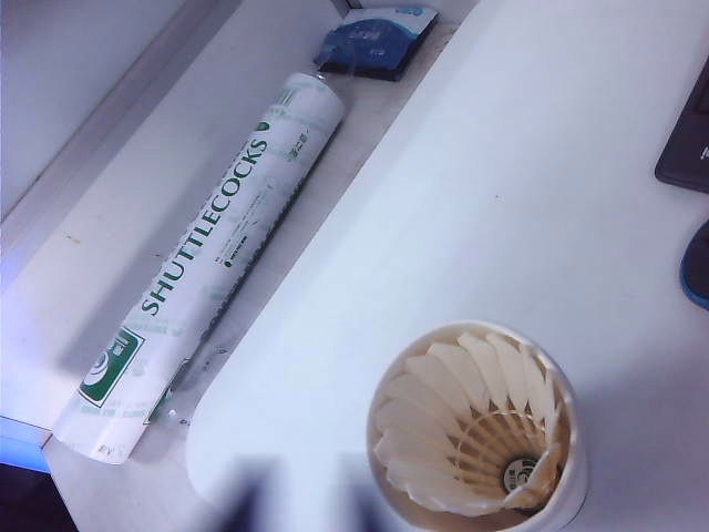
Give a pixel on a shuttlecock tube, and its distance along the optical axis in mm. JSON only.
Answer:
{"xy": [212, 267], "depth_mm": 453}

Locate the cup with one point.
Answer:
(573,413)

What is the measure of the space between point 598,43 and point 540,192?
0.411 feet

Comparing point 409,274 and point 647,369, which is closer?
point 647,369

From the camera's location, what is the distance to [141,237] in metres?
0.525

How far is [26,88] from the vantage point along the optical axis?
44.1 centimetres

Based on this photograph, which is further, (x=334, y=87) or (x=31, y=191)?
(x=334, y=87)

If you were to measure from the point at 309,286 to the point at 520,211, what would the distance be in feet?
0.512

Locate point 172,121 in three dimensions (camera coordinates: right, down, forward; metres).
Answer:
(-0.190, -0.144, 0.511)

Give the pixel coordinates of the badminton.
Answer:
[465,421]

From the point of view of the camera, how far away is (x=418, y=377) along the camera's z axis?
7.69 inches

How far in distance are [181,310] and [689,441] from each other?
37.7 centimetres

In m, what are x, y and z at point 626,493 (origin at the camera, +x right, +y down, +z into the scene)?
(0.112, 0.097, 0.214)

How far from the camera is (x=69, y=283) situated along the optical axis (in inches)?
19.38

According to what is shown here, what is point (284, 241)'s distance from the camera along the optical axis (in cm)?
49.3

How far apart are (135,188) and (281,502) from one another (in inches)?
13.80

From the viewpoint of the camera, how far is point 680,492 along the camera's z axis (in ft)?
0.672

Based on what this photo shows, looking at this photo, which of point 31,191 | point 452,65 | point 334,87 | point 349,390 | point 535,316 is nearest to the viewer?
point 535,316

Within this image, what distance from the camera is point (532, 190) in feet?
1.032

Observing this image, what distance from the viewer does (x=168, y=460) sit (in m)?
0.433
